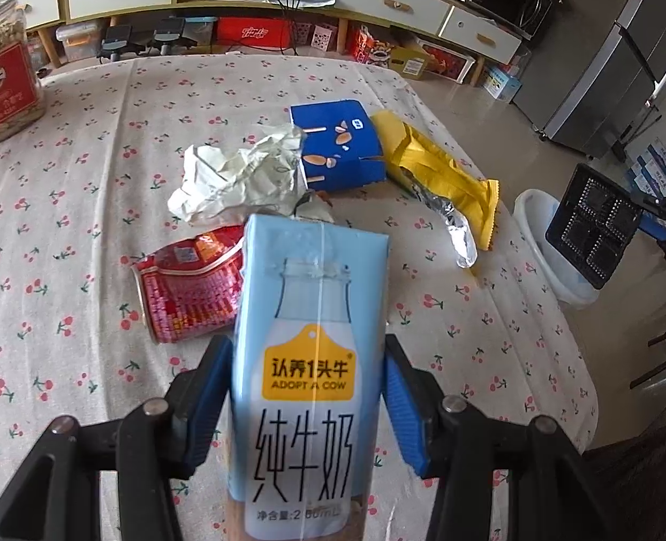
- farther from viewpoint the tablecloth at (22, 298) vs the point at (469, 382): The point at (469, 382).
- the point at (476, 280) camera range: 27.2cm.
- the point at (175, 334) range from camera: 15.2cm.
- additional distance the point at (540, 232) beyond the point at (194, 310): 31.4cm.
- distance from the tablecloth at (22, 298) to the point at (175, 334): 12.8cm.
- depth reading for the point at (43, 139): 20.7cm.
- sensor-to-point at (315, 139) distance: 26.8cm.
